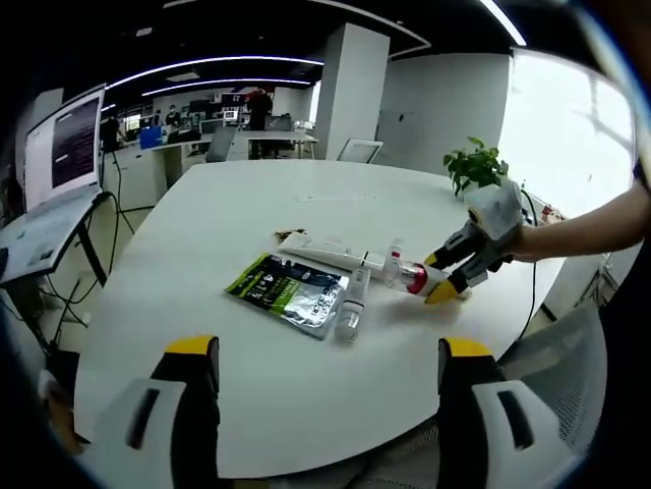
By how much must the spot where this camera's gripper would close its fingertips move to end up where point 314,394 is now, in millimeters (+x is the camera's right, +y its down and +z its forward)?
(-13, 108, 62)

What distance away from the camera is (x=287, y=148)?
316.7cm

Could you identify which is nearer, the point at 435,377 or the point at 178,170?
the point at 435,377

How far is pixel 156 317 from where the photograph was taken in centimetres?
21.8

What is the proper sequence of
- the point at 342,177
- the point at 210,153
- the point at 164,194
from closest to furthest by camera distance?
1. the point at 342,177
2. the point at 210,153
3. the point at 164,194

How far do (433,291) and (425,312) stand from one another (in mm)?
48

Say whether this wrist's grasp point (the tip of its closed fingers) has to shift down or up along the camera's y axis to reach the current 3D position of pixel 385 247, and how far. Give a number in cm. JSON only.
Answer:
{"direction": "up", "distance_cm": 4.5}

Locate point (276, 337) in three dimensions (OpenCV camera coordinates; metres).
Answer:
(-0.066, 0.115, 0.242)

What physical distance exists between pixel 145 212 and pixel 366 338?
8.861ft

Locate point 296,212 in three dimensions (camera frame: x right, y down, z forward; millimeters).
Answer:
(-85, -82, 539)

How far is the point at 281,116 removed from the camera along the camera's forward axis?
3.261 m

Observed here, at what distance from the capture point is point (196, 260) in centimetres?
33.6

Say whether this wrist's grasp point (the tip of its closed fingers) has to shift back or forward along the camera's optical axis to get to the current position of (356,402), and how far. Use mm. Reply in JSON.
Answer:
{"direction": "forward", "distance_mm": 58}

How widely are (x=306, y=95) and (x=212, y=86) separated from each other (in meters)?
2.854

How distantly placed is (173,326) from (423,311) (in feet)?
1.211

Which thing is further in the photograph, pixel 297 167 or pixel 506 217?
pixel 297 167

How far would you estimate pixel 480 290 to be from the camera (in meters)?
0.357

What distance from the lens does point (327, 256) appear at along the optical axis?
368 millimetres

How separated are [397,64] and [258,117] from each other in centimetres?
276.8

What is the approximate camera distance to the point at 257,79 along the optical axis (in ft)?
14.780

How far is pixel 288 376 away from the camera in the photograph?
201mm

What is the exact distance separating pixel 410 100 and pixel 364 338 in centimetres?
367.0

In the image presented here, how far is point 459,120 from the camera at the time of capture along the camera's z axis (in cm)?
208.6

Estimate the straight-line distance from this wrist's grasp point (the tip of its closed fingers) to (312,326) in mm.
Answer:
148

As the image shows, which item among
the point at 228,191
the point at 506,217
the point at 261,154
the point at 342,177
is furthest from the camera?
the point at 261,154

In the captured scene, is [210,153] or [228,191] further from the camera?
[210,153]

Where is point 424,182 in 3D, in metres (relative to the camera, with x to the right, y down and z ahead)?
(0.530, -0.344, 1.084)
